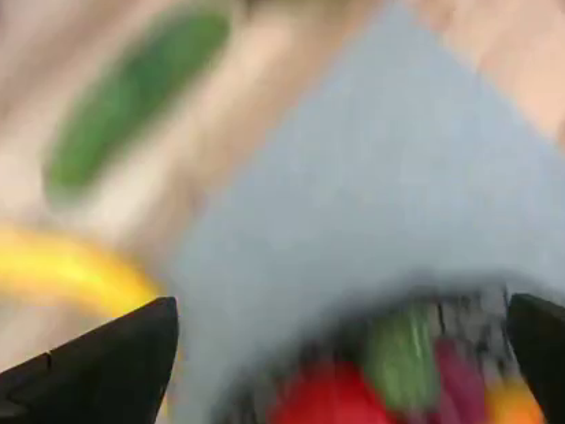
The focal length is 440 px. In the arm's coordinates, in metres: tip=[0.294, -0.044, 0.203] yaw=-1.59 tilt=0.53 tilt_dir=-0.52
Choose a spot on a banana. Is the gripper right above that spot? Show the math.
Banana: pixel (11, 267)
Spot straight below the gripper: (236, 298)
Error right in the image: about -0.136 m
Error up in the image: about 0.019 m
Image right, in the arm's axes = (cos(yaw), sin(yaw)) = (cos(-1.59), sin(-1.59)) = (-0.019, -1.000)
Image up, in the arm's axes = (-sin(yaw), cos(yaw)) = (1.000, -0.019)
Move = error right * image right + error up * image up = -0.136 * (-0.019, -1.000) + 0.019 * (1.000, -0.019) = (0.022, 0.136) m
Target = tip + move = (0.294, -0.044) + (0.022, 0.136) = (0.316, 0.092) m
Distance to move = sqrt(0.022^2 + 0.136^2) = 0.138 m
Lined up (within 0.02 m)? 0.138 >= 0.02, so no
